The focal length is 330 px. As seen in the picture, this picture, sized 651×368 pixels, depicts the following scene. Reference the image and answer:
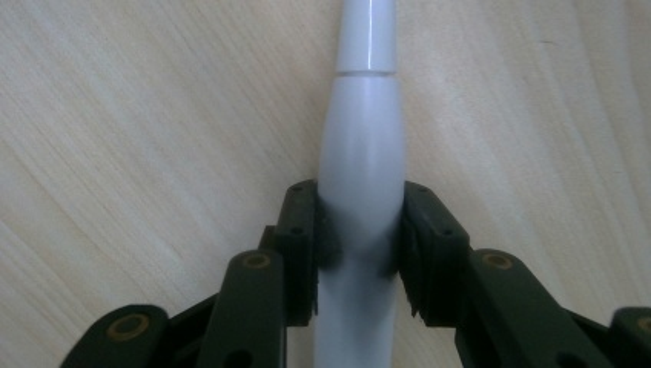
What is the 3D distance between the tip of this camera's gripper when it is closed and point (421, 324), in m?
0.058

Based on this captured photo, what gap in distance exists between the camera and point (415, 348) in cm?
13.1

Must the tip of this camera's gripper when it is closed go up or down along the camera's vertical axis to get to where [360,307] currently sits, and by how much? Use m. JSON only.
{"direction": "down", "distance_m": 0.025}

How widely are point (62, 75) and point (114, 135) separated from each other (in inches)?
0.90

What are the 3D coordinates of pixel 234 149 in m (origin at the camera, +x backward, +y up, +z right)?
(-0.109, 0.011, -0.030)

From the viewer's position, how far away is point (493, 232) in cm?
11.7

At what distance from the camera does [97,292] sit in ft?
0.409

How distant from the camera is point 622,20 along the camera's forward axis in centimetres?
9.8

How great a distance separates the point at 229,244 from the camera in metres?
0.119

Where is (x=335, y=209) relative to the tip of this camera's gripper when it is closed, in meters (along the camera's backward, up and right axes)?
(0.031, 0.000, -0.006)

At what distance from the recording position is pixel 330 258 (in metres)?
0.084

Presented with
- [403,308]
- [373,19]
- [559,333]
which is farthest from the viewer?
[403,308]

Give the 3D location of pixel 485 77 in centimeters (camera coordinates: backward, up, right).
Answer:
(-10.3, 3.3, 5.0)

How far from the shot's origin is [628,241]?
118 millimetres

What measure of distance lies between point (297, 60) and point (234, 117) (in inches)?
1.05

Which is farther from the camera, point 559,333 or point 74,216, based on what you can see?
point 74,216

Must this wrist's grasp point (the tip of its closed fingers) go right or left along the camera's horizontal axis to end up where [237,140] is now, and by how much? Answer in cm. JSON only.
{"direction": "left", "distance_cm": 3.7}

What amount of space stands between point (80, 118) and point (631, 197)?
0.185 m

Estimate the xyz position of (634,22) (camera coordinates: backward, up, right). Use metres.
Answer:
(-0.098, 0.048, 0.091)

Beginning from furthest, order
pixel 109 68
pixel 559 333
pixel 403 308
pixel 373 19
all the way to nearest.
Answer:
pixel 403 308 → pixel 109 68 → pixel 373 19 → pixel 559 333

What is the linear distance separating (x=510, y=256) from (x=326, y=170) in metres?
0.044

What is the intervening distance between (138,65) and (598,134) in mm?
147

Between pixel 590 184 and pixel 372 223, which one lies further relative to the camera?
pixel 590 184

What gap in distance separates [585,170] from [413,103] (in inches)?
2.48

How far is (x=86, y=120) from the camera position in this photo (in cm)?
10.7

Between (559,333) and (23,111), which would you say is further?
(23,111)

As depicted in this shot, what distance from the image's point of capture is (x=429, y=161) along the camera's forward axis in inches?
4.33
